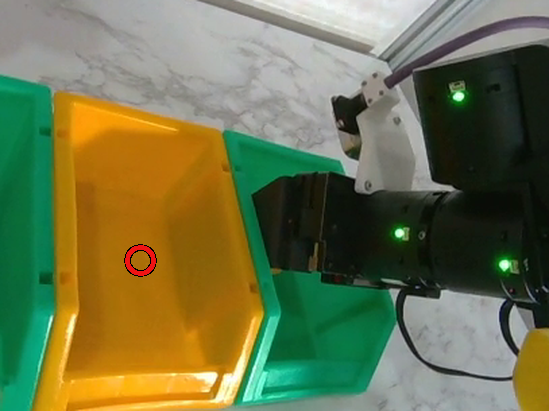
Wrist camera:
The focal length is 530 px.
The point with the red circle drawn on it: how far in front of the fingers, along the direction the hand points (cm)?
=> 23.2
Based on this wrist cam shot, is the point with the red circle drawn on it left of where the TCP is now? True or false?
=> True.
